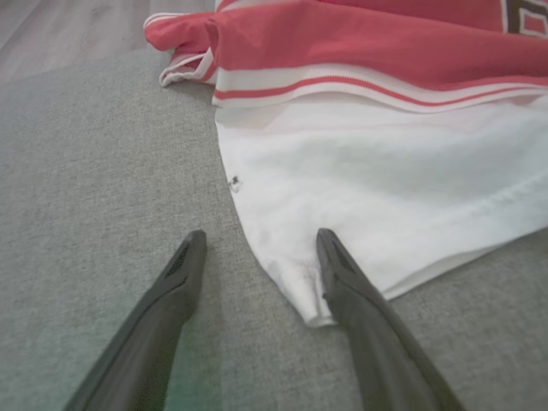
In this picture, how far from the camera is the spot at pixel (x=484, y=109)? 11.7 centimeters
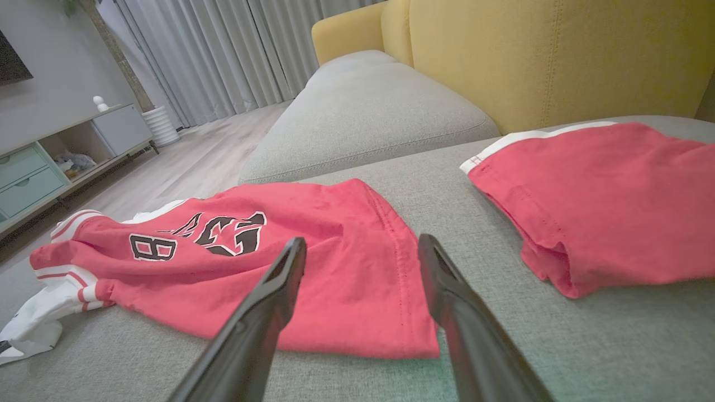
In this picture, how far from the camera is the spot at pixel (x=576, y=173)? 17.8 centimeters
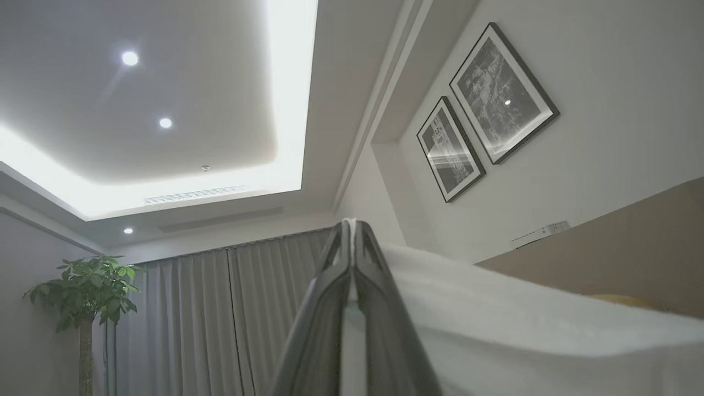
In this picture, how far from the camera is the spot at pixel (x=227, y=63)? 172.7 centimeters
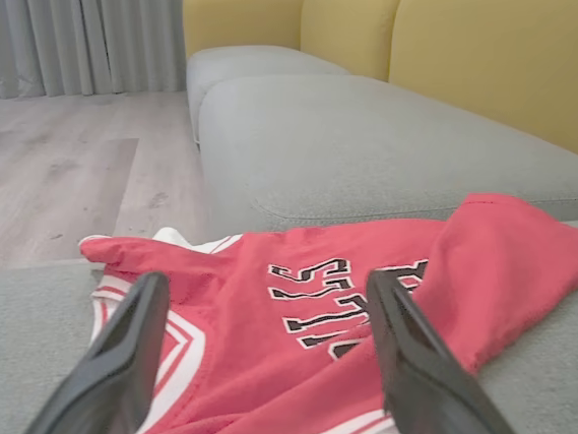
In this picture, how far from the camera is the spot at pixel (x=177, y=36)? 339.7 centimeters
